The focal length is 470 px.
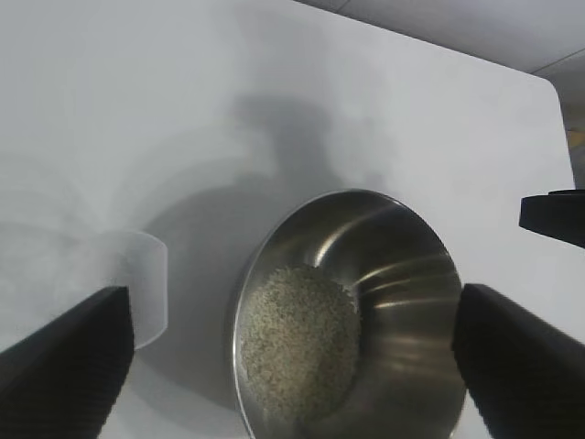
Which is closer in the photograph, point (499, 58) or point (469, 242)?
point (469, 242)

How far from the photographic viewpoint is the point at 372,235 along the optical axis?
402 millimetres

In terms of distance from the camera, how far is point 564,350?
8.7 centimetres

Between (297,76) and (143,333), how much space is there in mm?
276

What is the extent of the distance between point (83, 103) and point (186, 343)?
0.195 meters

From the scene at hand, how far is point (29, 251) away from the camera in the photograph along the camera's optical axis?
32.0cm

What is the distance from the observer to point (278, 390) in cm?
39.0

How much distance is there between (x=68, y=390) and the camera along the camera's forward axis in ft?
0.309

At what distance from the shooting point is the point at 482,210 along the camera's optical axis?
57.9 centimetres

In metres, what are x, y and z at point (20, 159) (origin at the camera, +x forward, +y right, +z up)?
(0.326, -0.185, 0.041)

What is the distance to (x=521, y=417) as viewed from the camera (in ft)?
0.309

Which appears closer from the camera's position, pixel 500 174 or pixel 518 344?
pixel 518 344

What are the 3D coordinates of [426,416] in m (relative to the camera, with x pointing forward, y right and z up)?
(0.363, 0.101, -0.149)

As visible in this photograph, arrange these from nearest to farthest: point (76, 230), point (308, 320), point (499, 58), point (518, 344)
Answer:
point (518, 344), point (76, 230), point (308, 320), point (499, 58)

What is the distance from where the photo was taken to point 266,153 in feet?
1.406

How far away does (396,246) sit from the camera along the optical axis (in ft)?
1.300

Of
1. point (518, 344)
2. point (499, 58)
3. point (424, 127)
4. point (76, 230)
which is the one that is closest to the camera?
point (518, 344)

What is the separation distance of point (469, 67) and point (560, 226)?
0.393 meters

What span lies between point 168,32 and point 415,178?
29.4cm

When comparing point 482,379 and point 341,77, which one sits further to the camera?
point 341,77

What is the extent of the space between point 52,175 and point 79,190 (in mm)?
19

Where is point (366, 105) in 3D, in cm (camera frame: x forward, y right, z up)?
(50.6, 8.0, 12.2)

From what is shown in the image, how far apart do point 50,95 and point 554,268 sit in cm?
62.1
